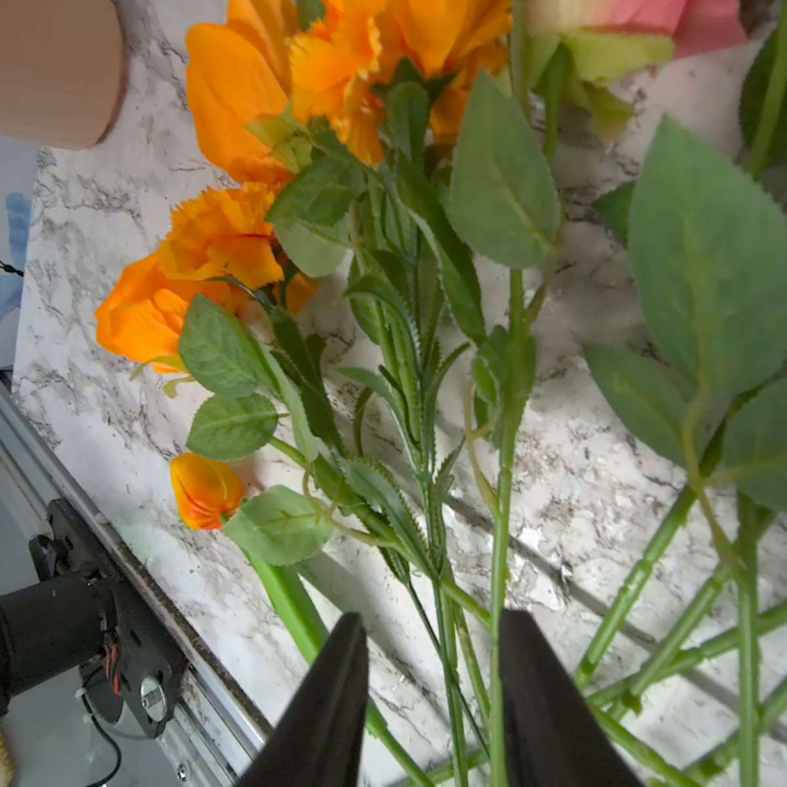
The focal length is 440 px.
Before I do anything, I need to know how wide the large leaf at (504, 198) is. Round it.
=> 1 in.
